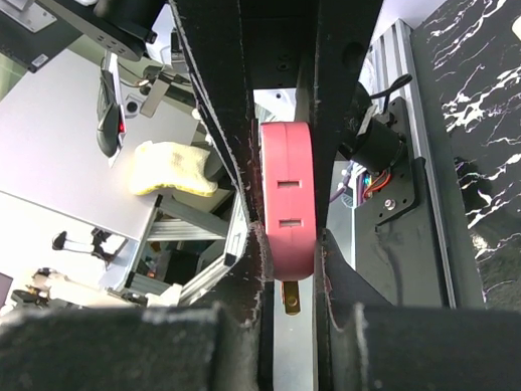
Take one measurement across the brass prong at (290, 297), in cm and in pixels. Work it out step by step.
Physical span ≈ 1.2 cm
Endpoints: (289, 282), (292, 315)
Span in pixels = √((292 − 289)² + (315 − 282)²) = 33 px
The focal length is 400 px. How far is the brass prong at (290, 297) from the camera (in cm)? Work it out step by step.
Distance = focal length × physical span ÷ span in pixels = 400 × 1.2 ÷ 33 = 14.5 cm
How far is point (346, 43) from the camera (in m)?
0.12
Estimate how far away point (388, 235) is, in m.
0.48
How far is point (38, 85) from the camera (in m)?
2.19
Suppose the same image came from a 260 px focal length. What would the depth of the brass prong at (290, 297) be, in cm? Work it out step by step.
Distance = focal length × physical span ÷ span in pixels = 260 × 1.2 ÷ 33 = 9.5 cm
